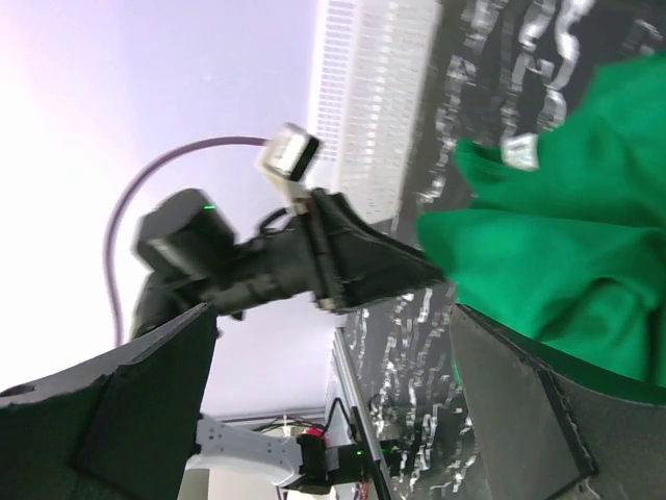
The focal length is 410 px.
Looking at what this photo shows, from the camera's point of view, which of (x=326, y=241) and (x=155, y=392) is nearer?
(x=155, y=392)

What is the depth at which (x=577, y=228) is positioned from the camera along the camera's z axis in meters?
0.20

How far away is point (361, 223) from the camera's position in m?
0.36

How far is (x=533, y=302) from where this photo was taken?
189 millimetres

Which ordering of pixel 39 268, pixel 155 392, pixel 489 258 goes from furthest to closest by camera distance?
pixel 39 268, pixel 489 258, pixel 155 392

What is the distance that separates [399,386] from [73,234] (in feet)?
2.07

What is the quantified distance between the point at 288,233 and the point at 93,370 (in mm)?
258

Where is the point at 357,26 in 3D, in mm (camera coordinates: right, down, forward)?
(21, -236, 420)

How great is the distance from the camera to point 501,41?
345mm

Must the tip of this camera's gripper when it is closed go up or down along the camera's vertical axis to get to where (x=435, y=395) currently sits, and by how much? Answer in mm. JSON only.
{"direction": "down", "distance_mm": 144}

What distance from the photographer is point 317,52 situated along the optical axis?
64.4 cm

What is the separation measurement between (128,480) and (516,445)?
3.40 inches

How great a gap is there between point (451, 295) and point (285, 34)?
0.48 metres

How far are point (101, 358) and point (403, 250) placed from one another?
0.27 meters

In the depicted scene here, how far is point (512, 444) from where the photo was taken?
96mm

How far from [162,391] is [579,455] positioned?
0.297ft

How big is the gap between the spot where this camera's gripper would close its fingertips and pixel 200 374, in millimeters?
50

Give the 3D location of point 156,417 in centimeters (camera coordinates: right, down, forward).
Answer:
(-4.3, 3.9, 9.7)

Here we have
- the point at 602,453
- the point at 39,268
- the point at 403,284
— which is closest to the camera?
the point at 602,453

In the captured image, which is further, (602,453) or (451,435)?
(451,435)

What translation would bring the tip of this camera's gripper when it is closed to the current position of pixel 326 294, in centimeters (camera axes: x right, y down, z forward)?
(-0.7, 1.2, 17.3)

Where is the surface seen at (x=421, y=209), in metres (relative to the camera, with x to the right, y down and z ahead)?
(0.105, -0.055, 0.505)

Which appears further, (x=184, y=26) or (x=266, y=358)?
(x=266, y=358)

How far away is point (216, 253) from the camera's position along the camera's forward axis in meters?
0.33

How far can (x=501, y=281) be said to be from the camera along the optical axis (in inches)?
8.67

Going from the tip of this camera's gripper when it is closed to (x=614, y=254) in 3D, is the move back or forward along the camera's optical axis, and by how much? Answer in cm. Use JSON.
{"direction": "forward", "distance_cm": 3.2}

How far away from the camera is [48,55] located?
1.926 feet
